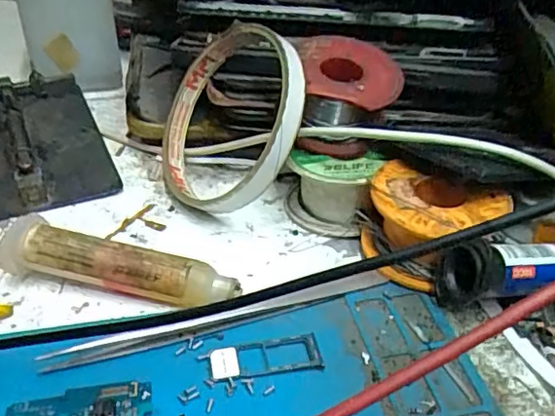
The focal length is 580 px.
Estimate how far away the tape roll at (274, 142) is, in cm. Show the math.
Opposite edges: (272, 30), (195, 210)
Real size: about 8.7 cm
Size in the image = sqrt((272 - 195)^2 + (210 - 30)^2) = 196 px
Distance from the camera = focal length * real size / size in the image = 580 * 8.7 / 196 = 25.7 cm
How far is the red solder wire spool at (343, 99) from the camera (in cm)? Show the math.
Opposite edges: (348, 37), (348, 158)
Real size: about 5.3 cm
Size in the image = 158 - 37 = 121 px
Distance from the camera = focal length * real size / size in the image = 580 * 5.3 / 121 = 25.4 cm
